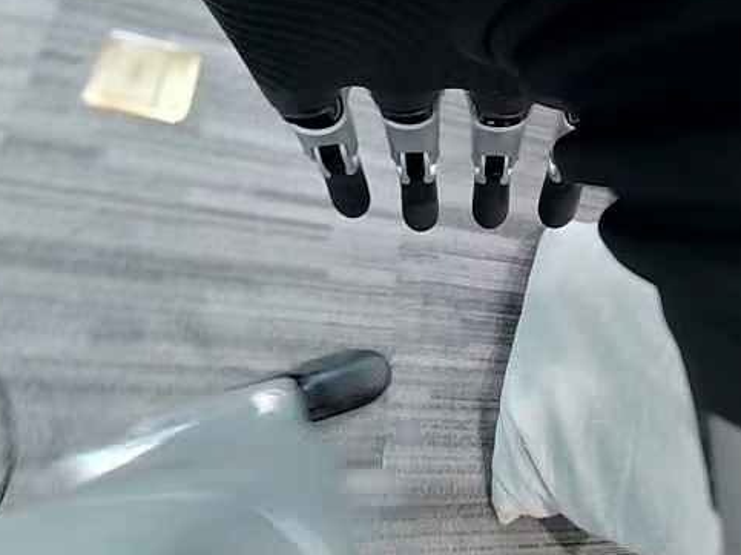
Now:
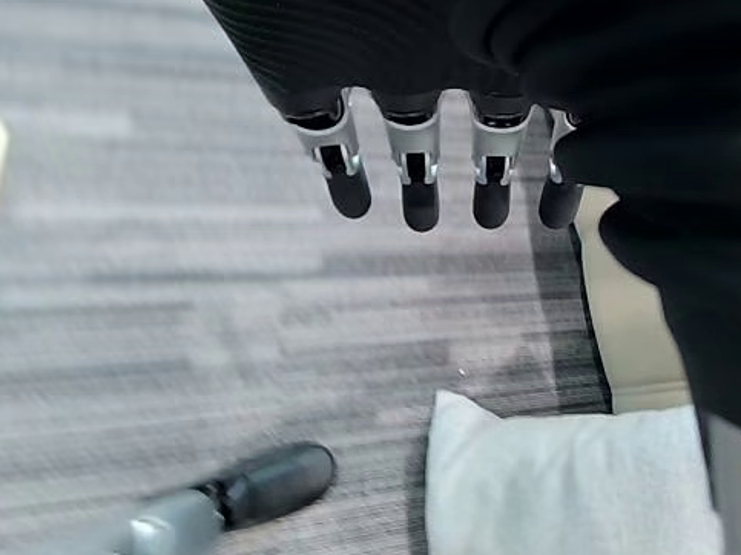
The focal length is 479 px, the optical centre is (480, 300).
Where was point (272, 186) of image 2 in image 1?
hidden
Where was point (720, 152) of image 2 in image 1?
on the gripper
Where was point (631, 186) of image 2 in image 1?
on the gripper
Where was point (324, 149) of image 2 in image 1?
on the gripper
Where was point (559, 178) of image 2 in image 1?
on the gripper
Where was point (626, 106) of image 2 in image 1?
on the gripper
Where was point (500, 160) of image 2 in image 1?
on the gripper
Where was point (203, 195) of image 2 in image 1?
hidden
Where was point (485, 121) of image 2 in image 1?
on the gripper
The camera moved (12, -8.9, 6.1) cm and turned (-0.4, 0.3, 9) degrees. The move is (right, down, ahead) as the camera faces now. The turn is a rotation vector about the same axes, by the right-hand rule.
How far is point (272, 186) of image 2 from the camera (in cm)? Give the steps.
In image 1: hidden, so can't triangulate
Estimated depth ≈ 62.5 cm
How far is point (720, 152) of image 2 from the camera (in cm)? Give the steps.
In image 1: it moves with the camera, so can't triangulate
Estimated depth ≈ 5.1 cm
